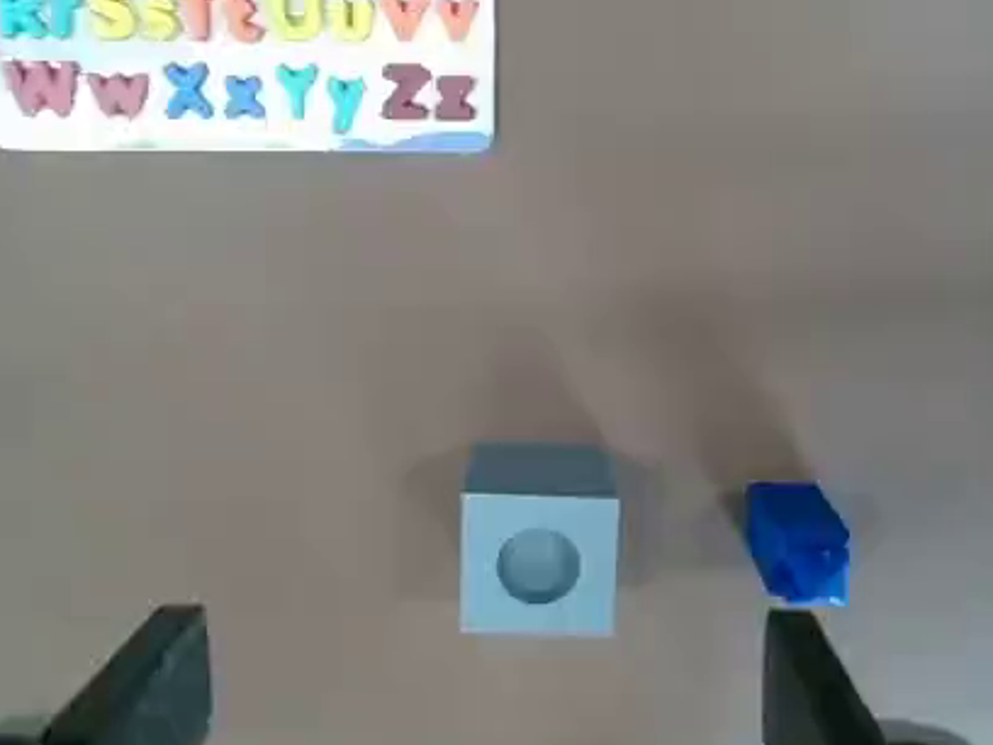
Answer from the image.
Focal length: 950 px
| the block @ column 541, row 505 grasp width | 0.089 m |
| the block @ column 541, row 505 depth (from camera) | 0.543 m |
